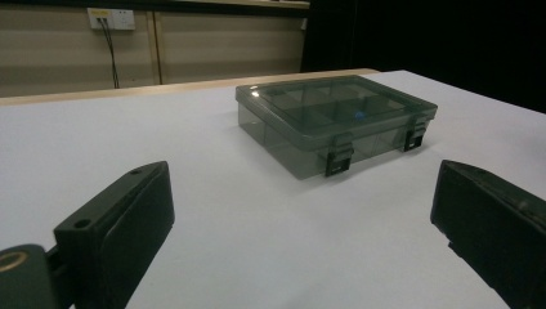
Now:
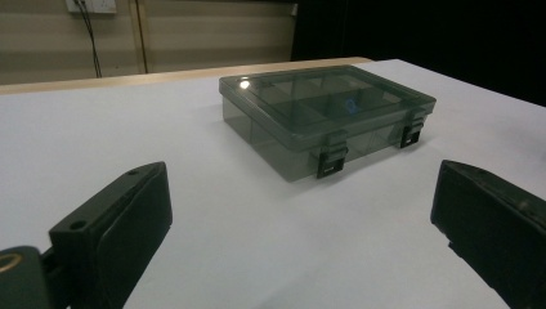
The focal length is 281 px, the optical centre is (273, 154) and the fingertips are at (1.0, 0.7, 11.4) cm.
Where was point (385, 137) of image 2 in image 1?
[389, 141]
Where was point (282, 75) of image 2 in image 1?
[294, 84]
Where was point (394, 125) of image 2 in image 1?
[398, 129]
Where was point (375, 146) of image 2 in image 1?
[380, 149]
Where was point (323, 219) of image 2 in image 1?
[331, 213]
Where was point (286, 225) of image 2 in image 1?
[296, 218]
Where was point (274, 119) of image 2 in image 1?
[286, 122]
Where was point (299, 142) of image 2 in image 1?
[309, 142]
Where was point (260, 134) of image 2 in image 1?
[273, 137]
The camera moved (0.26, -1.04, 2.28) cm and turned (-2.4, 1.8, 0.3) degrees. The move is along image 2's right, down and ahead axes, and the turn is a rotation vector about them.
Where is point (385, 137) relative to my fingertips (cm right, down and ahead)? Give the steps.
Same point in image 1: (389, 141)
Lens distortion: small
Corrected for the turn = (389, 141) rotated by (2.4, -1.8, -0.3) degrees = (379, 129)
Parallax in y = 129 - 137 = -8 px, too small to triangulate
Estimated depth ~ 27.5 cm
Right of the camera ~ 11.1 cm
Down from the camera ~ -1.8 cm
From the fingertips = (right, down, depth) - fingertips = (11.1, -1.8, 27.5) - (1.0, 0.7, 11.4) = (10.1, -2.5, 16.1) cm
Would the fingertips close on that exact spot? no
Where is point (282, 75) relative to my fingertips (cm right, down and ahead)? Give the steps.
Same point in image 1: (294, 84)
Lens distortion: small
Corrected for the turn = (294, 84) rotated by (2.4, -1.8, -0.3) degrees = (285, 71)
Parallax in y = 71 - 75 = -4 px, too small to triangulate
Estimated depth ~ 31.6 cm
Right of the camera = (x - centre x) * depth / focal length = (282 - 273) * 31.6 / 281 = 1.0 cm
Down from the camera = (y - centre y) * depth / focal length = (75 - 154) * 31.6 / 281 = -8.9 cm
From the fingertips = (right, down, depth) - fingertips = (1.0, -8.9, 31.6) - (1.0, 0.7, 11.4) = (0.0, -9.6, 20.2) cm
Would the fingertips close on that exact spot? no
